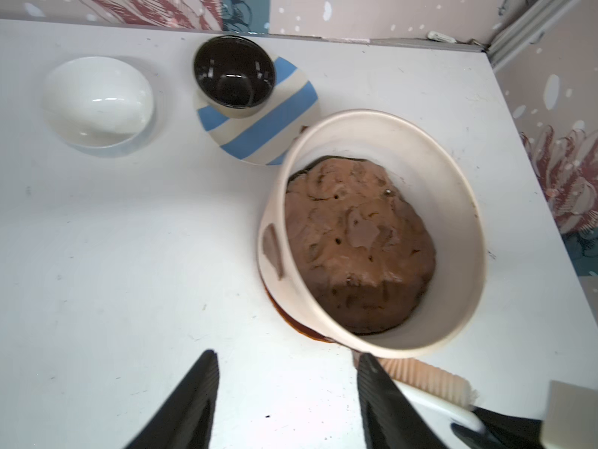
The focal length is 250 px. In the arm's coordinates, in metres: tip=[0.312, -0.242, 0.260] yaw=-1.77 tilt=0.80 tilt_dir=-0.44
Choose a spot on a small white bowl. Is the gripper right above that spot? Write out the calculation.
Small white bowl: pixel (98, 105)
Where the gripper would land: (243, 320)
Error right in the image ≈ -0.207 m
Error up in the image ≈ 0.255 m
Image right, in the arm's axes = (cos(yaw), sin(yaw)) = (cos(-1.77), sin(-1.77)) = (-0.198, -0.980)
Image up, in the arm's axes = (-sin(yaw), cos(yaw)) = (0.980, -0.198)
Move = error right · image right + error up · image up = -0.207 · (-0.198, -0.980) + 0.255 · (0.980, -0.198) = (0.291, 0.152) m
Goal = tip + move = (0.312, -0.242) + (0.291, 0.152) = (0.603, -0.090) m
Distance to move = √(0.291² + 0.152²) = 0.328 m
Lined up (within 0.02 m)? 0.328 ≥ 0.02, so no
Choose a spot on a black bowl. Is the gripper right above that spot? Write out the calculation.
Black bowl: pixel (233, 64)
Where the gripper would land: (243, 320)
Error right in the image ≈ -0.038 m
Error up in the image ≈ 0.338 m
Image right, in the arm's axes = (cos(yaw), sin(yaw)) = (cos(-1.77), sin(-1.77)) = (-0.198, -0.980)
Image up, in the arm's axes = (-sin(yaw), cos(yaw)) = (0.980, -0.198)
Move = error right · image right + error up · image up = -0.038 · (-0.198, -0.980) + 0.338 · (0.980, -0.198) = (0.339, -0.030) m
Goal = tip + move = (0.312, -0.242) + (0.339, -0.030) = (0.651, -0.272) m
Distance to move = √(0.339² + (-0.030)²) = 0.340 m
Lined up (within 0.02 m)? 0.340 ≥ 0.02, so no
